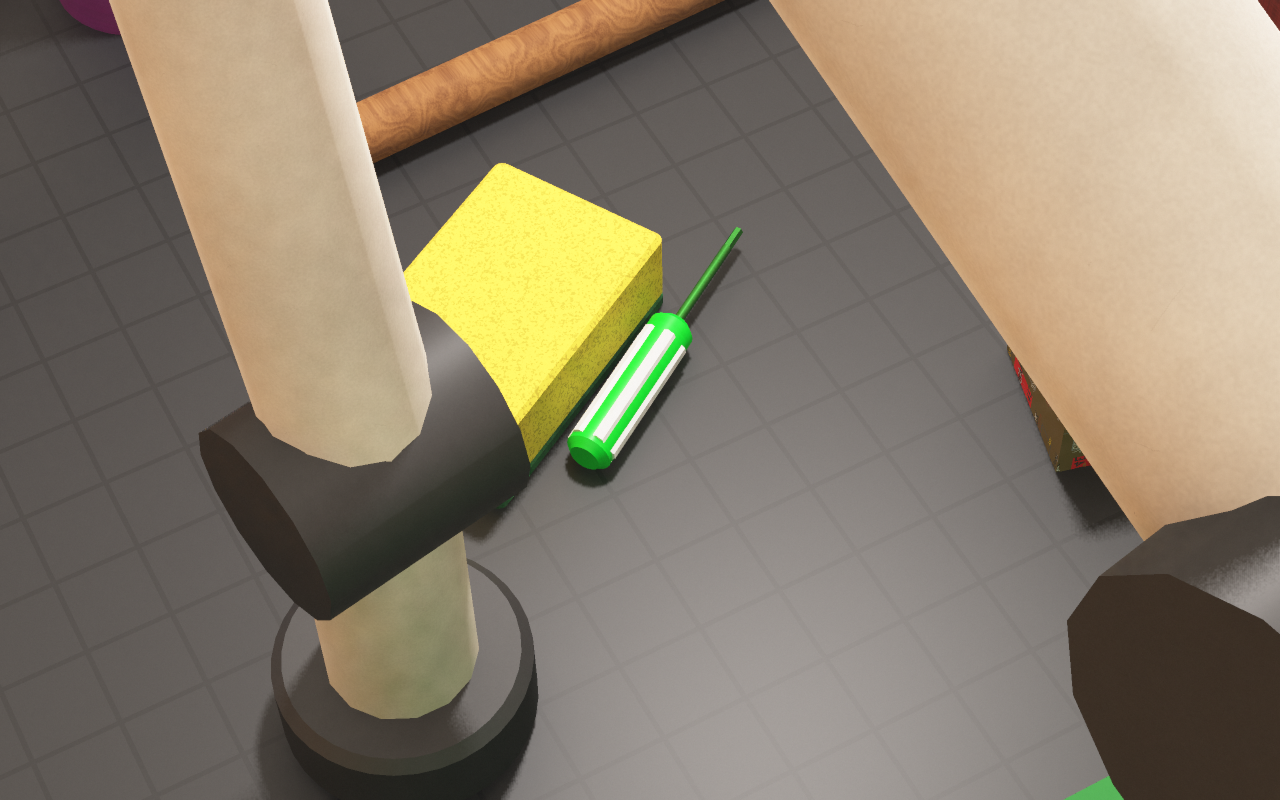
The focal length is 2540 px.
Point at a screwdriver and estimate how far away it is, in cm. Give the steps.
Pixel: (638, 378)
Edges: (640, 333), (680, 360)
Size in the image = √((680 - 640)² + (360 - 333)²) = 48 px
True size ≈ 1.8 cm
Depth = focal length · true size / size in the image = 2540 · 1.8 / 48 = 95.2 cm
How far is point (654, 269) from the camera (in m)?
0.95
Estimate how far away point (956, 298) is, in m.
0.97
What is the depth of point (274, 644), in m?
0.85
